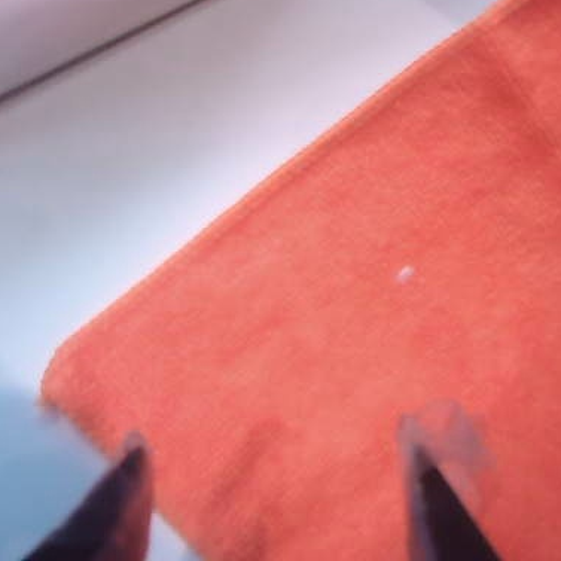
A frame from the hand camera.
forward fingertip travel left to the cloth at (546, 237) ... 13.5 centimeters
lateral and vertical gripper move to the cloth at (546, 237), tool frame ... 7.8 centimeters right; 4.4 centimeters down
